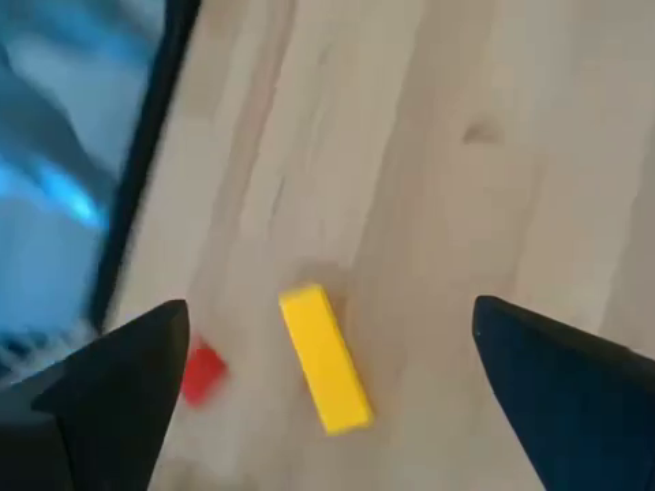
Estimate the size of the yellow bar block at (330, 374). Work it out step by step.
True span ~ 9.1 cm
Edge pixels: (300, 288), (351, 430)
Span in the image = sqrt((351 - 300)**2 + (430 - 288)**2) = 151 px
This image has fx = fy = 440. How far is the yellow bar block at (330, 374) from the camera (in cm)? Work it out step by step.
Distance = focal length * true span / span in the image = 440 * 9.1 / 151 = 26.5 cm
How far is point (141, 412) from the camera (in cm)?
8.0
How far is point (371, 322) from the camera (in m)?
0.280
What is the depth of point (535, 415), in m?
0.084
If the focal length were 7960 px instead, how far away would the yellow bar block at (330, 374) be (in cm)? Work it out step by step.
Distance = focal length * true span / span in the image = 7960 * 9.1 / 151 = 479.7 cm
